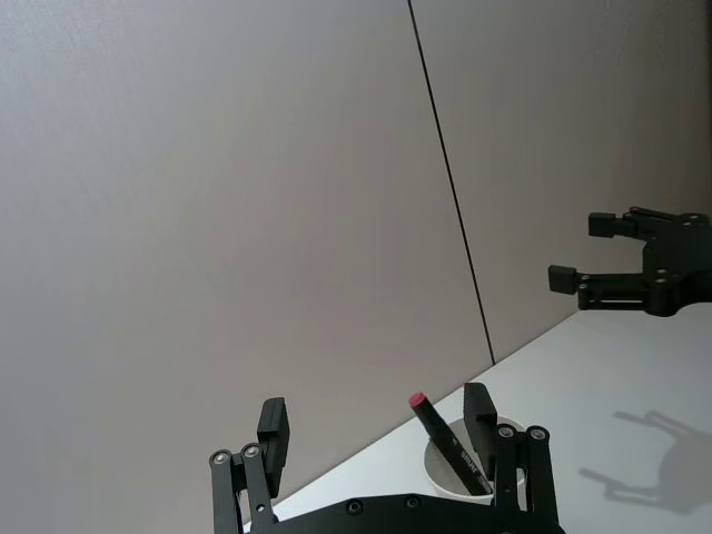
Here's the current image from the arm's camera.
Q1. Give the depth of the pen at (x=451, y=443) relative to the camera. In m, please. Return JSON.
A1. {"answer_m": 0.351}

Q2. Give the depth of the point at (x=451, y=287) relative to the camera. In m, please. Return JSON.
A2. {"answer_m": 0.620}

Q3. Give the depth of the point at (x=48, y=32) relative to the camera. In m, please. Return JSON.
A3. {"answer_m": 0.371}

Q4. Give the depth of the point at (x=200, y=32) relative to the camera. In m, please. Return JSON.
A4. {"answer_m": 0.423}

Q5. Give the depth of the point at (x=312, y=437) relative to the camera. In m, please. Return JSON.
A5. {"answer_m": 0.559}

